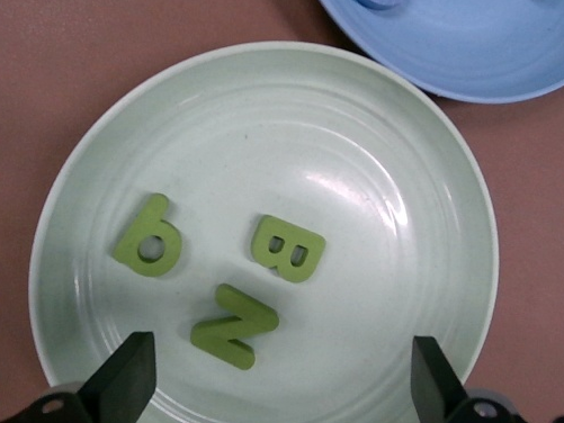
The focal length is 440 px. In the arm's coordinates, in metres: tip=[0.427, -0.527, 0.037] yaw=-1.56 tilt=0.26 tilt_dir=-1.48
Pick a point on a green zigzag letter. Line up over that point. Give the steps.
Green zigzag letter: at (216, 338)
Going straight down, the gripper lands at: (270, 326)
Offset right in the image ≈ -0.024 m
Offset up in the image ≈ -0.004 m
Image right, in the arm's axes = (cos(yaw), sin(yaw)) = (cos(-1.56), sin(-1.56)) = (0.011, -1.000)
Image up, in the arm's axes = (-sin(yaw), cos(yaw)) = (1.000, 0.011)
Move = offset right * image right + offset up * image up = -0.024 * (0.011, -1.000) + (-0.004) * (1.000, 0.011) = (-0.004, 0.024) m
New position = tip + move = (0.427, -0.527) + (-0.004, 0.024) = (0.423, -0.503) m
Length of the move = sqrt((-0.004)^2 + 0.024^2) = 0.024 m
Already lined up (within 0.02 m)? 0.024 >= 0.02, so no
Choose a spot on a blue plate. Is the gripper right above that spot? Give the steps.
Blue plate: at (474, 37)
Going straight down, the gripper lands at: (270, 326)
Offset right in the image ≈ 0.107 m
Offset up in the image ≈ 0.134 m
Image right, in the arm's axes = (cos(yaw), sin(yaw)) = (cos(-1.56), sin(-1.56)) = (0.011, -1.000)
Image up, in the arm's axes = (-sin(yaw), cos(yaw)) = (1.000, 0.011)
Move = offset right * image right + offset up * image up = 0.107 * (0.011, -1.000) + 0.134 * (1.000, 0.011) = (0.135, -0.106) m
New position = tip + move = (0.427, -0.527) + (0.135, -0.106) = (0.562, -0.633) m
Length of the move = sqrt(0.135^2 + (-0.106)^2) = 0.172 m
Lined up (within 0.02 m)? 0.172 >= 0.02, so no
